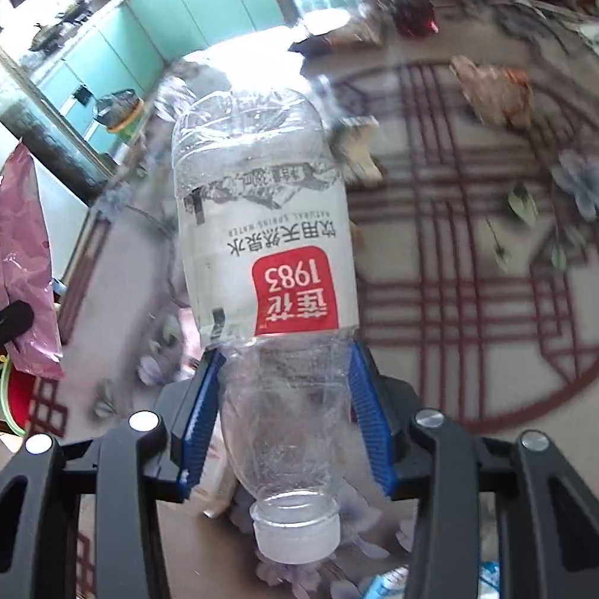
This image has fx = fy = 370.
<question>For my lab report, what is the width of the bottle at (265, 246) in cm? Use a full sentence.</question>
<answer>Measured across, the bottle at (265, 246) comes to 4.8 cm.</answer>
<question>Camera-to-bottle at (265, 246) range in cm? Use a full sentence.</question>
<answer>The distance from the camera to the bottle at (265, 246) comes out to 10.3 cm.</answer>
